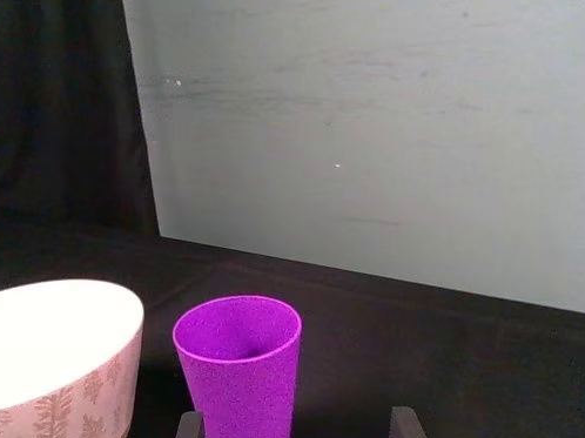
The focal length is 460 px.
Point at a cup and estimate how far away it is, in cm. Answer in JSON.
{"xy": [236, 342], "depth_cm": 26.3}
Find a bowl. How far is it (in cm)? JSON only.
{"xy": [14, 383], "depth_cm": 29.7}
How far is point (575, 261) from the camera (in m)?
0.636
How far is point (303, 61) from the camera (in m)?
0.730
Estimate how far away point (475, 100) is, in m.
0.627
